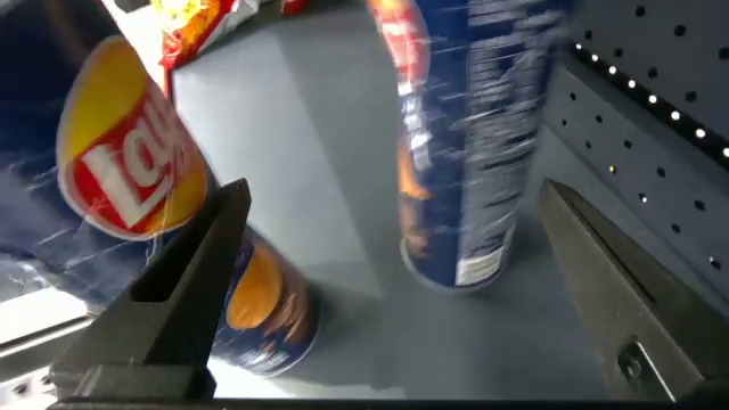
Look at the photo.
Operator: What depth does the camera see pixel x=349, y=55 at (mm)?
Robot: ~394 mm.
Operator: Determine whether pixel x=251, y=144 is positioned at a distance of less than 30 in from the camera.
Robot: Yes.
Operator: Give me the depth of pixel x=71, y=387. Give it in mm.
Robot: ~65 mm.
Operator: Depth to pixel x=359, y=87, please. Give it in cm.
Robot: ~36.3 cm.
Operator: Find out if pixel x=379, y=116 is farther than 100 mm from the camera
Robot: Yes.
